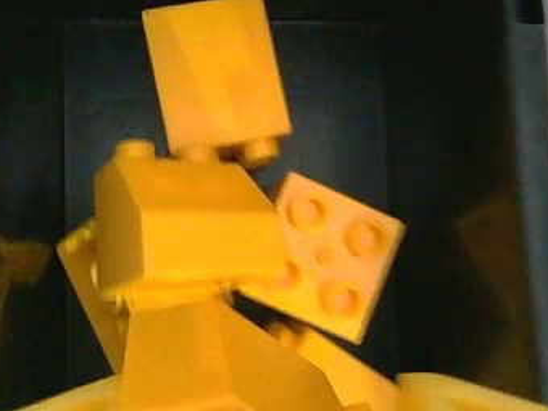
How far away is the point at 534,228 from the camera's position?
124mm

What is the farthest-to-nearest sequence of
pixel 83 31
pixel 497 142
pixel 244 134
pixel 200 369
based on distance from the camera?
pixel 83 31, pixel 244 134, pixel 497 142, pixel 200 369

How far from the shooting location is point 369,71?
0.20 meters

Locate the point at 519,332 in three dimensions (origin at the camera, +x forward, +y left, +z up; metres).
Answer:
(0.127, -0.049, -0.025)

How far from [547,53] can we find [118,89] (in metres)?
0.12

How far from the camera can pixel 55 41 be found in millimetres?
176

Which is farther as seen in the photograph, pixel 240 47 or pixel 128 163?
pixel 240 47

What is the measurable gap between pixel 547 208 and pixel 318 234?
0.05 m

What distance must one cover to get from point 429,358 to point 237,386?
110mm

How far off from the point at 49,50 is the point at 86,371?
9.0 cm

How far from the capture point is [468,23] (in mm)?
141

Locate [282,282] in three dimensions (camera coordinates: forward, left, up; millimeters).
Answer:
(153, -2, -18)

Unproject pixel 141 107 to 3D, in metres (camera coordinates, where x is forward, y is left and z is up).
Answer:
(0.190, 0.040, 0.030)

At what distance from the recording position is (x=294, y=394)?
0.269 ft

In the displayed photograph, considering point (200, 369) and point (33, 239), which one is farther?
point (33, 239)

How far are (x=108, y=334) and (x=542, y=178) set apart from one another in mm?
112

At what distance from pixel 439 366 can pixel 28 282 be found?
0.338 feet

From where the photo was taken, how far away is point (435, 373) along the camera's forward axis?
167mm

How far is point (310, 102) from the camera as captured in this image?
196mm

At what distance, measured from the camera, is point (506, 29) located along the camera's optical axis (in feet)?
0.41

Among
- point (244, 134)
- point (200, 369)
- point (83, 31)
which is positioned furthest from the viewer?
point (83, 31)

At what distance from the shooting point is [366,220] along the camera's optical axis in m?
0.16

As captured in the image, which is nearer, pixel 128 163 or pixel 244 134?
pixel 128 163
